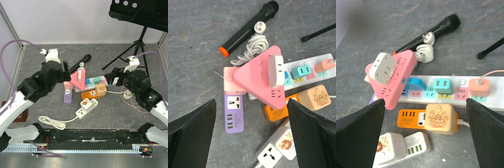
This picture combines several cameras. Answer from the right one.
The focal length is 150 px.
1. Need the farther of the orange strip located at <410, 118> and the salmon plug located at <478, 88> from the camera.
orange strip
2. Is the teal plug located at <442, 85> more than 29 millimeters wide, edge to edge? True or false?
true
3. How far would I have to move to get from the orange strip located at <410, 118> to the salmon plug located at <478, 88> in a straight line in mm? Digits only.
190
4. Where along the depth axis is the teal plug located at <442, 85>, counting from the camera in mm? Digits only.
350
